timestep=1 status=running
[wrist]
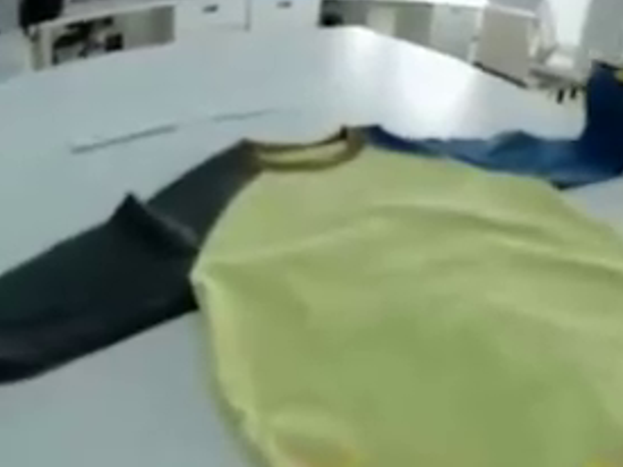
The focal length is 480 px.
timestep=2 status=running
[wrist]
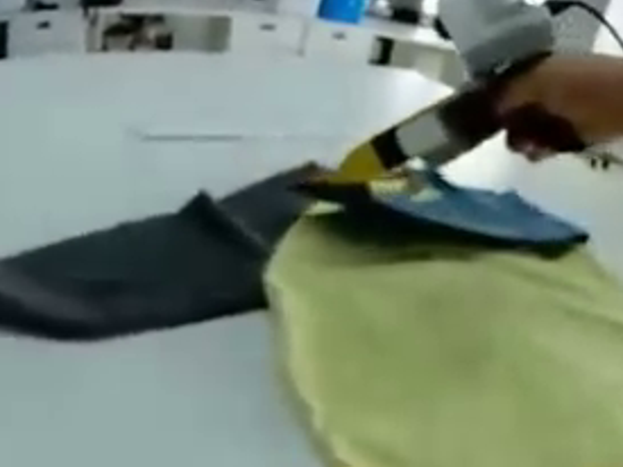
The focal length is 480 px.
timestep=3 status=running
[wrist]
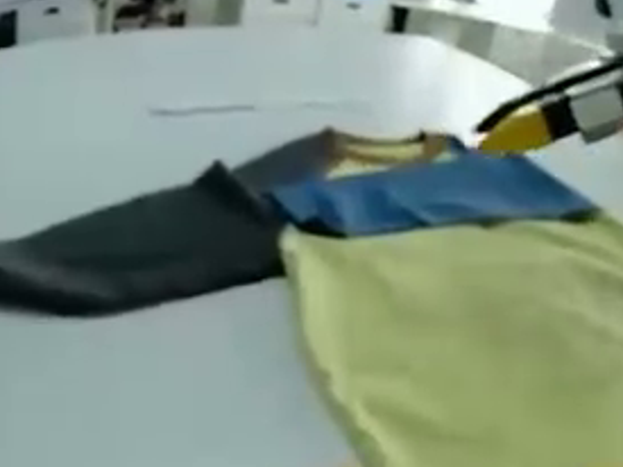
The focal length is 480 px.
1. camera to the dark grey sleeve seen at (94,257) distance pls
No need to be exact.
304 mm
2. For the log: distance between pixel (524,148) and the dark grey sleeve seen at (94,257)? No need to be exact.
294 mm
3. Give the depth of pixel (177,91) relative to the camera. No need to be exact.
618 mm
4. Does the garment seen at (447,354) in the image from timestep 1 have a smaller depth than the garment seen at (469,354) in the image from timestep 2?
yes
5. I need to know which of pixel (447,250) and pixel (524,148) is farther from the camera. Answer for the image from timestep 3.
pixel (447,250)
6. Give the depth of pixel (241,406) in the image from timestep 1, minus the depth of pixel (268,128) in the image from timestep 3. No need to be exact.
-299 mm
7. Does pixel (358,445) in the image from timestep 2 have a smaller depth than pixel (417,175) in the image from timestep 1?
yes
